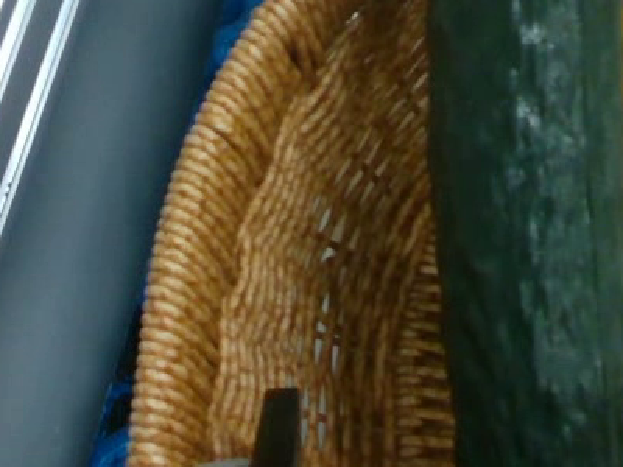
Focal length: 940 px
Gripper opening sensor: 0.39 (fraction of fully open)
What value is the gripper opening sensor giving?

0.39 of fully open

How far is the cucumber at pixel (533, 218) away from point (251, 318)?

around 71 mm

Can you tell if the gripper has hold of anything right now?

No grasp is clearly visible; only a dark fingertip shows at the bottom edge.

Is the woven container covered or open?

Open, with no cover visible

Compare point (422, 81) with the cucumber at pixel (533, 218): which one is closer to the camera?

the cucumber at pixel (533, 218)

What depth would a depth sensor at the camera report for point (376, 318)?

around 238 mm

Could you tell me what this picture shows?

A close view of a brown wicker basket with a large, dark green, cucumber-like object on the right, and a grey surface and some blue material on the left.

